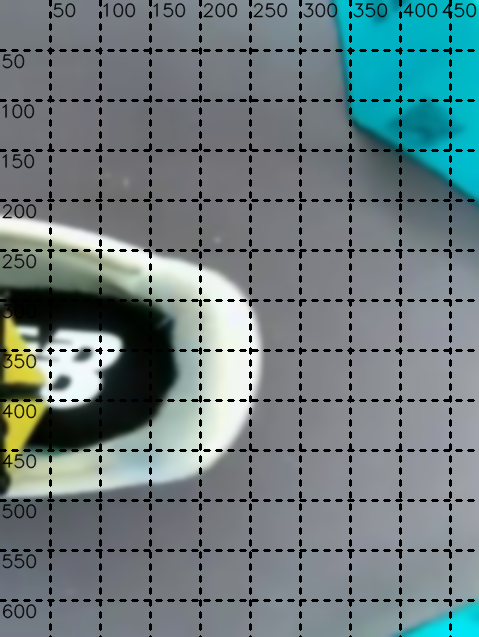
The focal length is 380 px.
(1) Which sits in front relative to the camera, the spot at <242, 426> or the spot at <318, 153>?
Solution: the spot at <242, 426>
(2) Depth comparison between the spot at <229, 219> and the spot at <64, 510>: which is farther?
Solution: the spot at <229, 219>
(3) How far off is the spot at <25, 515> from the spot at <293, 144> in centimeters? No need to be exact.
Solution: about 26cm
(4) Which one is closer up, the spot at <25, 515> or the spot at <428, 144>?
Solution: the spot at <25, 515>
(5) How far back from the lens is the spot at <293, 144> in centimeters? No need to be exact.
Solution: about 22cm
